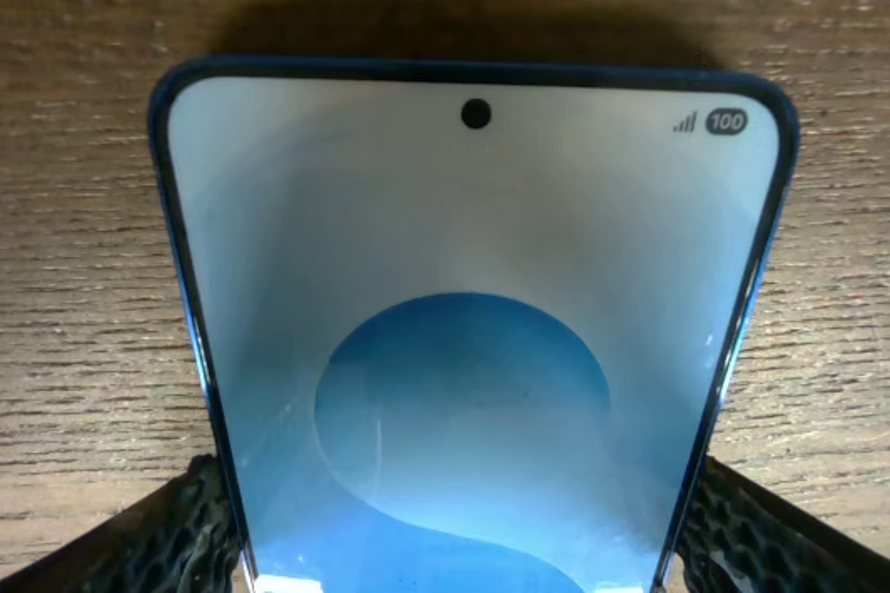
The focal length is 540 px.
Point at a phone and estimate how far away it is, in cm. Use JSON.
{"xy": [471, 234], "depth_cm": 6.5}
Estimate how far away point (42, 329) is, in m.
0.08
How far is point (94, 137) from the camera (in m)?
0.07
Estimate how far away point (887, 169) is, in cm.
7.6
